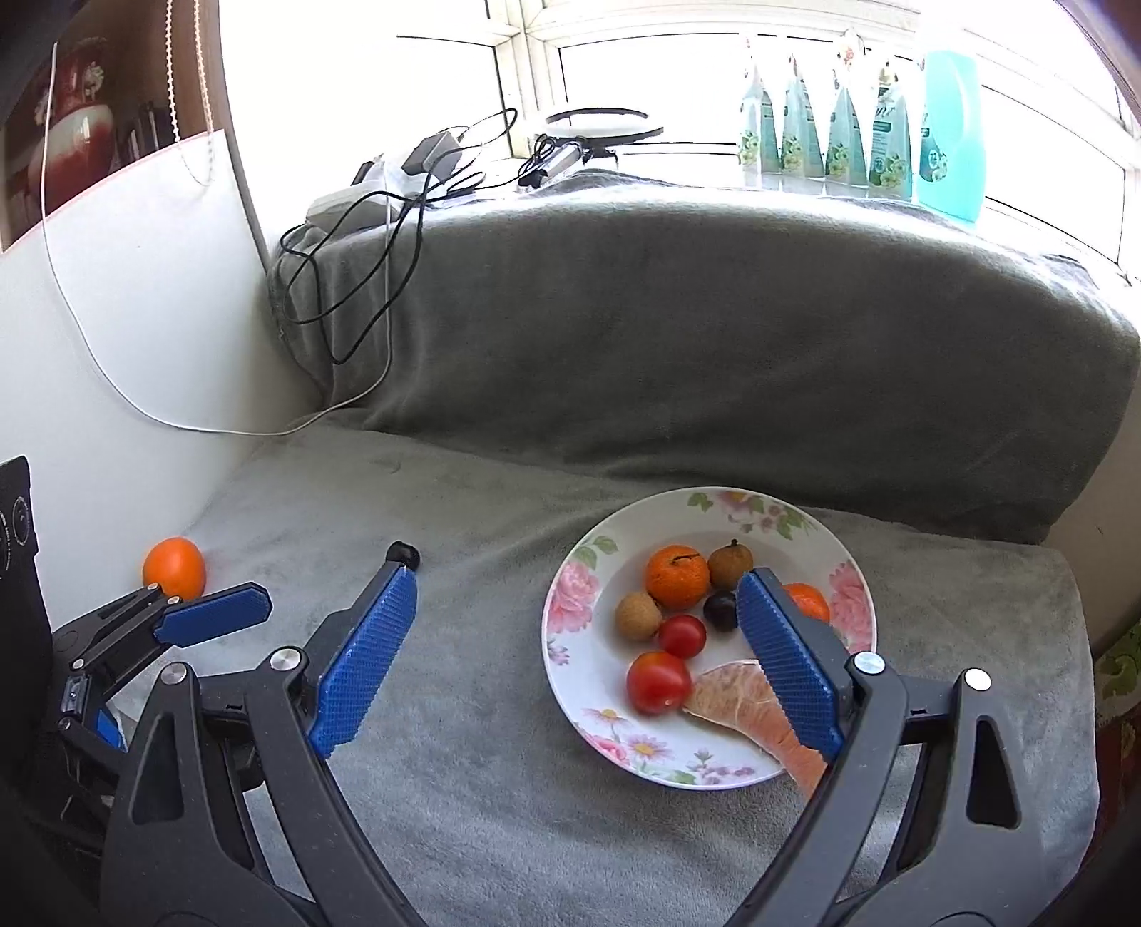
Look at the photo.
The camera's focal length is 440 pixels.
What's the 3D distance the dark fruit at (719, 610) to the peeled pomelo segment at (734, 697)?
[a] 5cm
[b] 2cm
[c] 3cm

a

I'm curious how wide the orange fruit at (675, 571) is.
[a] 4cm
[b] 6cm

a

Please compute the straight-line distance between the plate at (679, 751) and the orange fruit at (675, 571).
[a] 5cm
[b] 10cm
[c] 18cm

b

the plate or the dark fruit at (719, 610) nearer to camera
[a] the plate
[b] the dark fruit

a

